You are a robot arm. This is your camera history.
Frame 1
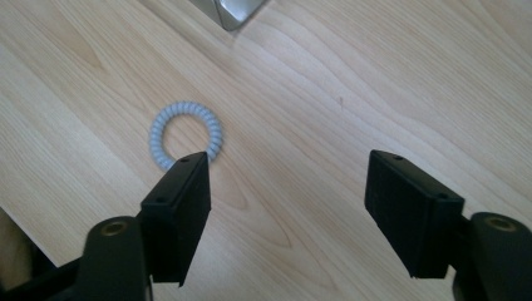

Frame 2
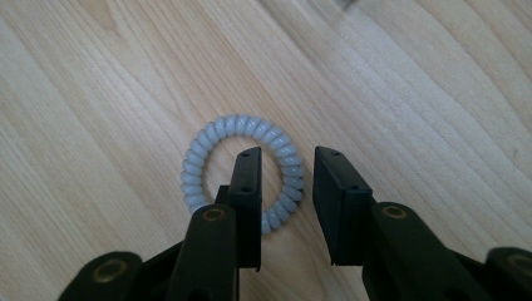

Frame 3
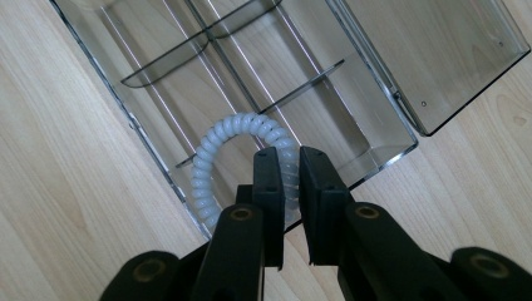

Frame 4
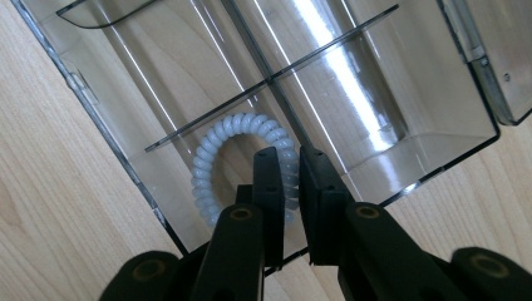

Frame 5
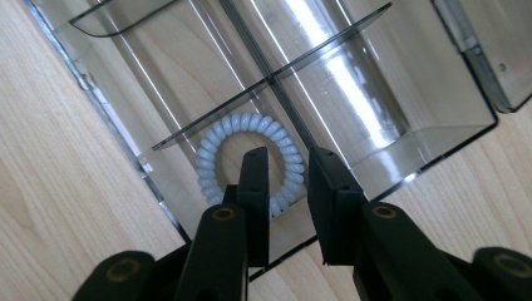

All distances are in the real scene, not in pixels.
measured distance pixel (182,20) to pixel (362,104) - 101 mm
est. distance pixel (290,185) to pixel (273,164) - 18 mm
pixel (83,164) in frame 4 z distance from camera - 132 mm
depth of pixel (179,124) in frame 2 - 123 mm
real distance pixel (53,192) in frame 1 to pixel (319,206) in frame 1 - 189 mm
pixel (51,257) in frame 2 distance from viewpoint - 125 mm
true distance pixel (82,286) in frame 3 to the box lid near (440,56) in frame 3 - 296 mm
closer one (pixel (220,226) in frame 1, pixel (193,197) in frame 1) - Pixel (193,197) in frame 1
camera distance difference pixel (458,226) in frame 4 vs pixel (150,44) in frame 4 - 28 mm
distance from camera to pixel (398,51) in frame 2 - 118 mm
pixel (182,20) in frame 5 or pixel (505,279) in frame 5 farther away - Pixel (182,20) in frame 5
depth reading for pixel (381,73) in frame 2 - 118 mm
